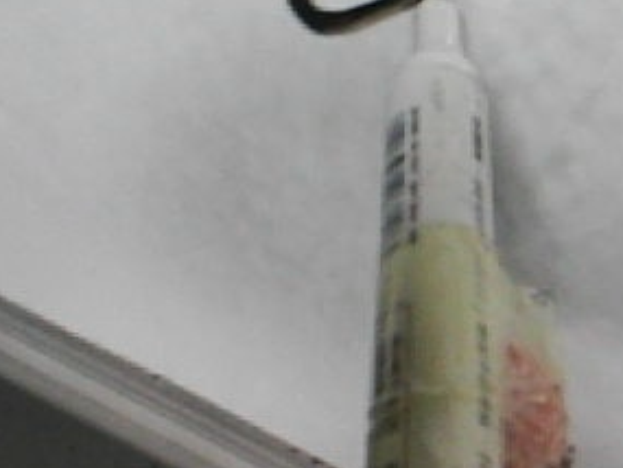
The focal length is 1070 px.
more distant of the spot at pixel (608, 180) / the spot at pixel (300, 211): spot at pixel (300, 211)
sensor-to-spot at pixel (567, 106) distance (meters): 0.16
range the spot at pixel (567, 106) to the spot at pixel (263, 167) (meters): 0.06
